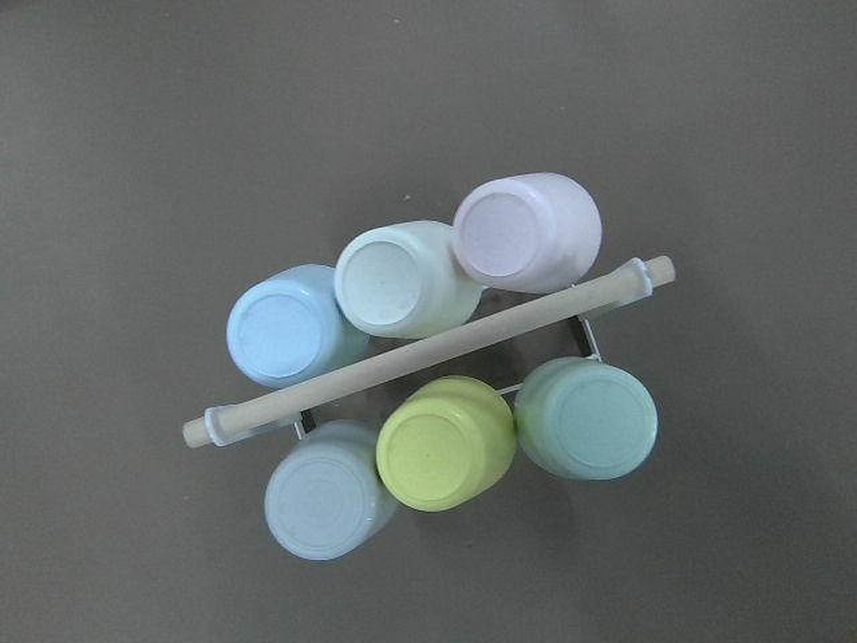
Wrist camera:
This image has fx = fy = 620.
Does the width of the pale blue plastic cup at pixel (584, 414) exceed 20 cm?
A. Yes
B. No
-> B.
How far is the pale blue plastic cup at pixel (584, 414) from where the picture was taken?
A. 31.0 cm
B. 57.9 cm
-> A.
